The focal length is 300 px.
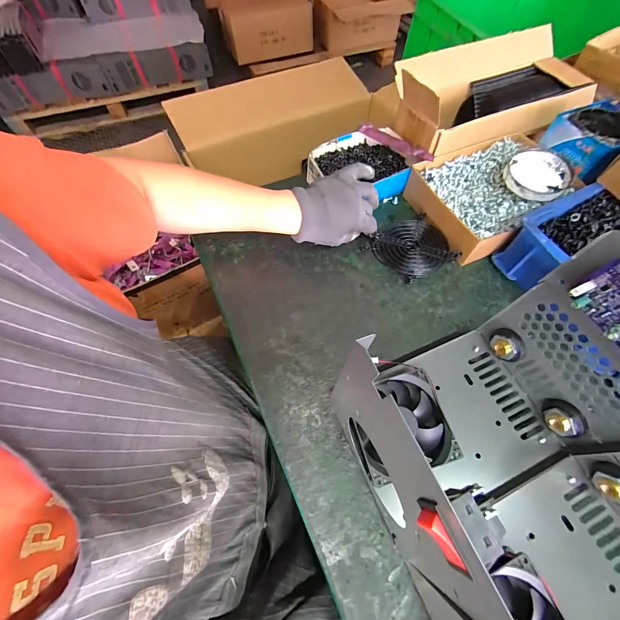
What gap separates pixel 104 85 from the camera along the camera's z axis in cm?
155.6

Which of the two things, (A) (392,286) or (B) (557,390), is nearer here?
(B) (557,390)

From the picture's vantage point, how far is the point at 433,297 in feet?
1.339

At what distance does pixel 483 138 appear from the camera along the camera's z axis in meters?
0.466

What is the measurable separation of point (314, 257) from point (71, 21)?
231.7 cm

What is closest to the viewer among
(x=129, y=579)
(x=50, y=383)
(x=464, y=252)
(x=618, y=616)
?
(x=50, y=383)

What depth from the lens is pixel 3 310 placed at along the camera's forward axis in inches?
6.59

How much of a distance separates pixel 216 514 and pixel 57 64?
2.172 m

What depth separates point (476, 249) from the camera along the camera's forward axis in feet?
1.326

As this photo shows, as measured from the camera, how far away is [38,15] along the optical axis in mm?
1575

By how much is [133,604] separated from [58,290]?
231mm

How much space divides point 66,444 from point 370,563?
0.277 metres

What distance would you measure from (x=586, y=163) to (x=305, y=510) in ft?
1.916

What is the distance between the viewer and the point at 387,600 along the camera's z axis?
27.0cm

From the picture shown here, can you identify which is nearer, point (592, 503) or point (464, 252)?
point (592, 503)

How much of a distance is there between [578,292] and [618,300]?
0.023m

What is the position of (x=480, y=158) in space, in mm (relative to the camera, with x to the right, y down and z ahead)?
(268, -238, 474)

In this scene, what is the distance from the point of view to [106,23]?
5.421ft

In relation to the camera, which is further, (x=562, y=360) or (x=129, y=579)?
(x=562, y=360)

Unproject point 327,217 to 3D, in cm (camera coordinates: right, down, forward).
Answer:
(2.2, -11.7, 37.9)

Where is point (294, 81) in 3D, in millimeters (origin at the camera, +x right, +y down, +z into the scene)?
(-44, -634, 835)

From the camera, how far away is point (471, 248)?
1.318ft

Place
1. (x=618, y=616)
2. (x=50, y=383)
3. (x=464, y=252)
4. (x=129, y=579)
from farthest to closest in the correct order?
(x=464, y=252) > (x=618, y=616) > (x=129, y=579) > (x=50, y=383)
